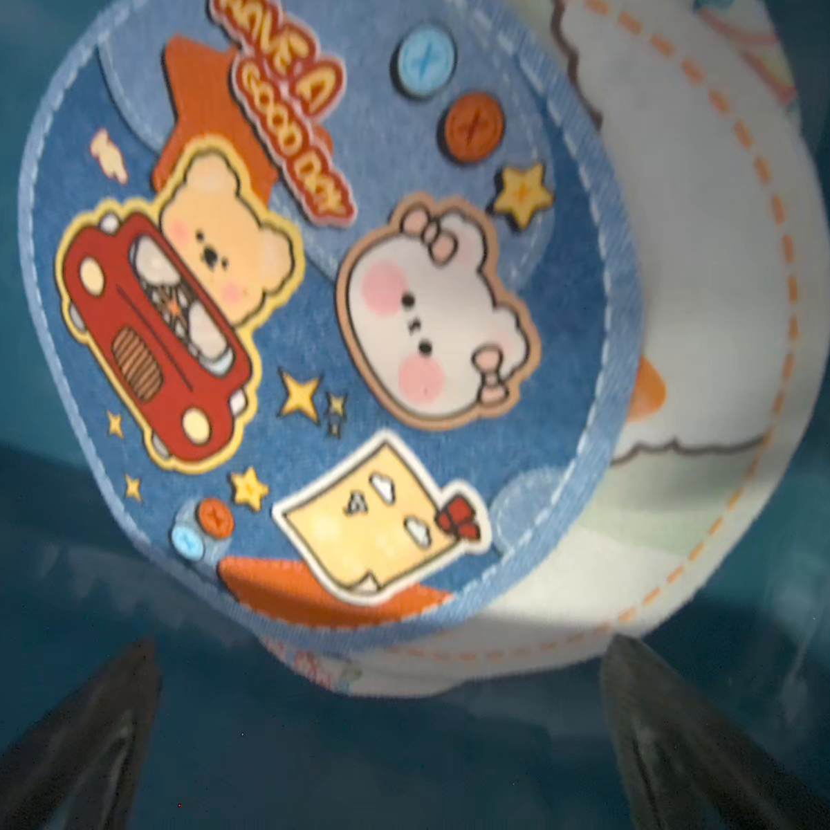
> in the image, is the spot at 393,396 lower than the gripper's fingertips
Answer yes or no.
No.
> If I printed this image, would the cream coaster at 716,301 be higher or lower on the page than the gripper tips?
The cream coaster at 716,301 is higher in the image.
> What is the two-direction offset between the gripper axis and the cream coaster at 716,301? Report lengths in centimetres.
Shift 7.6 cm right and 6.1 cm up.
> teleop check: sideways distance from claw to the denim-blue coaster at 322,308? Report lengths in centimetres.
It comes to 1.5 cm left.
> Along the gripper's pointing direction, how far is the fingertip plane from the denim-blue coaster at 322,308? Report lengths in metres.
0.057 m along the approach axis.
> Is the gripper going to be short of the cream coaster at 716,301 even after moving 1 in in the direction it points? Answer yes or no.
yes
